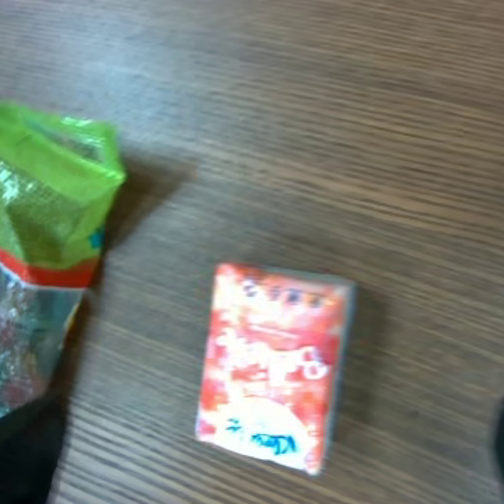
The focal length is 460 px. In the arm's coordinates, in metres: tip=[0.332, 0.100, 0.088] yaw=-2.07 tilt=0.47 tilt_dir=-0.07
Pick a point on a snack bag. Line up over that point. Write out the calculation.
Snack bag: pixel (282, 308)
Going straight down, the gripper lands at: (321, 346)
Gap right in the picture ≈ -0.015 m
Gap up in the picture ≈ 0.012 m
Picture right, in the arm's axes = (cos(yaw), sin(yaw)) = (cos(-2.07), sin(-2.07)) = (-0.479, -0.878)
Picture up, in the arm's axes = (-sin(yaw), cos(yaw)) = (0.878, -0.479)
Move = gap right * picture right + gap up * picture up = -0.015 * (-0.479, -0.878) + 0.012 * (0.878, -0.479) = (0.018, 0.007) m
Target = tip + move = (0.332, 0.100) + (0.018, 0.007) = (0.350, 0.107) m
Length of the move = sqrt(0.018^2 + 0.007^2) = 0.019 m
Lined up before the move (within 0.02 m)? 0.019 < 0.02, so yes
